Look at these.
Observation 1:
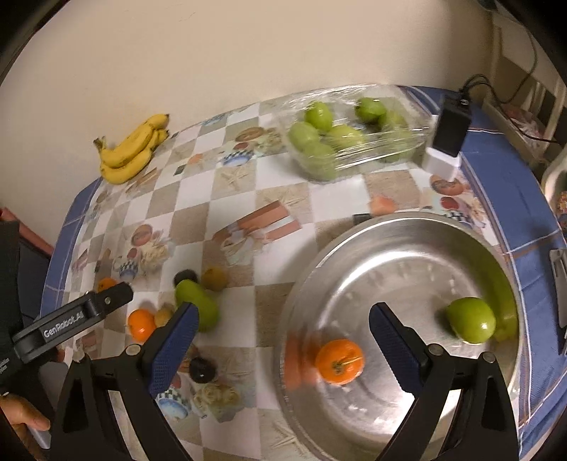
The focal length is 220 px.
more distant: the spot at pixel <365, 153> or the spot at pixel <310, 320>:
the spot at pixel <365, 153>
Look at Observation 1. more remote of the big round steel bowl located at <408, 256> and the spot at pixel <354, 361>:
the big round steel bowl located at <408, 256>
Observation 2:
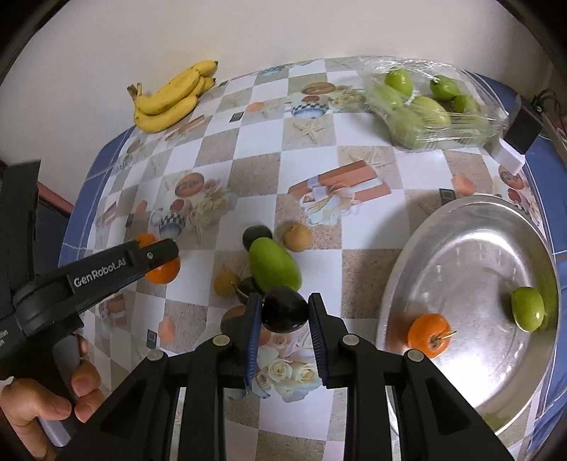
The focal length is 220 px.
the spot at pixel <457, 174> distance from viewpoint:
177 mm
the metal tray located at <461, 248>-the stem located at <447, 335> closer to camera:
the stem
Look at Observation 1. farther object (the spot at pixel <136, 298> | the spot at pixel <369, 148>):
the spot at pixel <136, 298>
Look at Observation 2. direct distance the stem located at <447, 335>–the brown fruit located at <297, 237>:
149 mm
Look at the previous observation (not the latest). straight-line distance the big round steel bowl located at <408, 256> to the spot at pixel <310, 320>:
113 mm
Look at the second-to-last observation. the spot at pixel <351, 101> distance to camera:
259 mm
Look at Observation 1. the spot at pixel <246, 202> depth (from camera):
268 mm
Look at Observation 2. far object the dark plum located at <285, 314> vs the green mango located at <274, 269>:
the green mango
